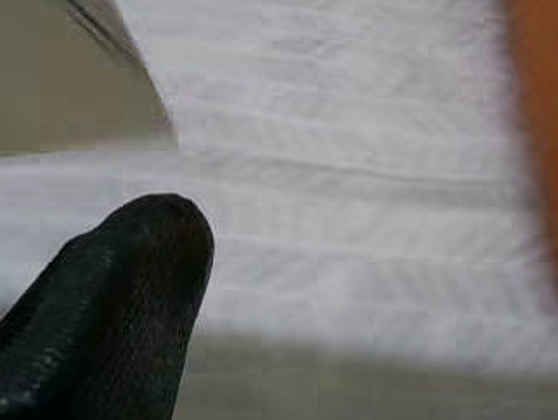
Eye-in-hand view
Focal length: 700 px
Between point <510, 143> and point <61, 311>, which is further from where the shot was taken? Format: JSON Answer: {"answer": "point <510, 143>"}
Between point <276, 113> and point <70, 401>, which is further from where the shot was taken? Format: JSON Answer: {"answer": "point <276, 113>"}
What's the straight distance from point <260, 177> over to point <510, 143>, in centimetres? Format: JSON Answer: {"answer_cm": 18.4}
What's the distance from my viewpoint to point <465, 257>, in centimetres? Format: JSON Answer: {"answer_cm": 44.3}
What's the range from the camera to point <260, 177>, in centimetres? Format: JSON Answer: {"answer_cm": 47.9}
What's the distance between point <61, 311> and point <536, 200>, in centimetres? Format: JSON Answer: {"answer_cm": 44.0}
